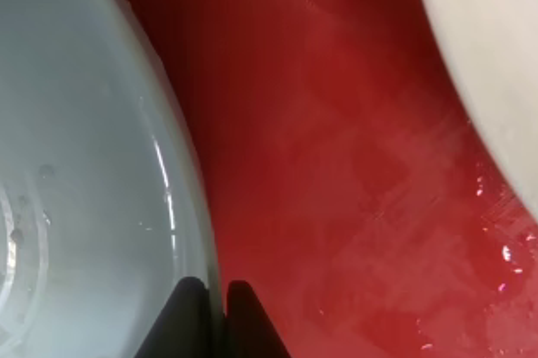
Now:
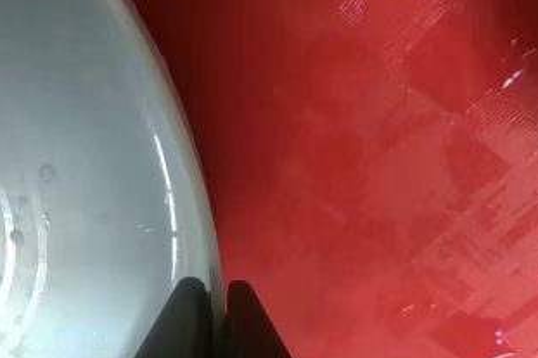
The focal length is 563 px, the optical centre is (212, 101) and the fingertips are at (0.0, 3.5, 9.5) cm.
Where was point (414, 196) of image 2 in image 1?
[327, 201]
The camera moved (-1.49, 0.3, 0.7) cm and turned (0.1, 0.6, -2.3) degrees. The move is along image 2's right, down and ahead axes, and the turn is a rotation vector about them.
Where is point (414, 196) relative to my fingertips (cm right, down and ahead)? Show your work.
Same point in image 1: (327, 201)
Lens distortion: small
With the camera's turn undone = (327, 201) rotated by (-0.1, -0.6, 2.3) degrees = (317, 206)
Shift in x = 317 - 414 = -97 px
Pixels from centre = 317 - 212 = 105 px
Depth = (focal length × move right - pixels from centre × move ahead) / shift = (563 × (-1.49) - 105 × 0.7) / (-97) = (-838.87 - 73.5) / (-97) = -912.37 / (-97) = 9.4 cm
Right of the camera = (x - centre x) × depth / focal length = (414 - 212) × 9.4 / 563 = 3.4 cm
Down from the camera = (y - centre y) × depth / focal length = (196 - 101) × 9.4 / 563 = 1.6 cm
Offset = (right, down, depth) - fingertips = (3.4, 1.6, 9.4) - (0.0, 3.5, 9.5) = (3.4, -1.9, -0.1) cm
Would closing now pinch that exact spot? maybe
